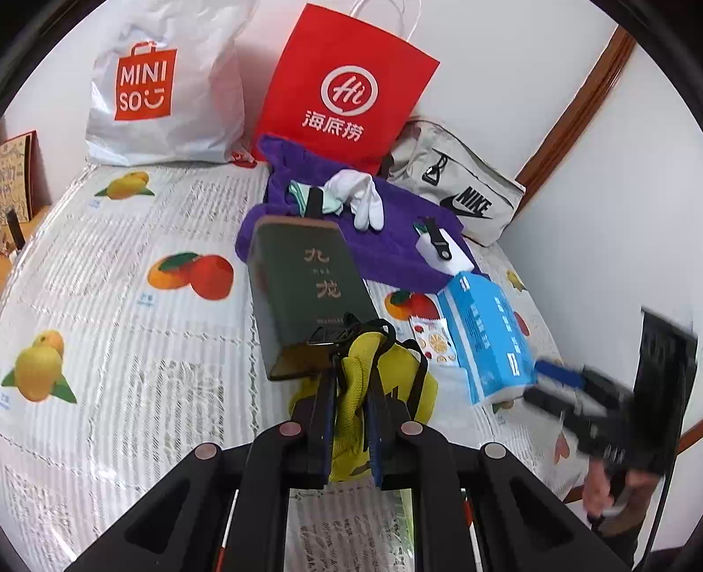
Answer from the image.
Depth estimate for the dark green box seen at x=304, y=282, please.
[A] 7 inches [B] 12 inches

[A] 7 inches

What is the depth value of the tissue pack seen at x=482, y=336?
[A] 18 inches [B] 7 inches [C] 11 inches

[C] 11 inches

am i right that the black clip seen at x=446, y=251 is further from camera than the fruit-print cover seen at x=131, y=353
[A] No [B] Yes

[B] Yes

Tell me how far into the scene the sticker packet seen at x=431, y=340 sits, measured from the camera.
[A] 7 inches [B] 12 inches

[B] 12 inches

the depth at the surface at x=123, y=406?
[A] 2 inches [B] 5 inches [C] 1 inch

[B] 5 inches

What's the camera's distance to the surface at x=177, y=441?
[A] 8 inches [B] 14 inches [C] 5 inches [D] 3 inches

[C] 5 inches

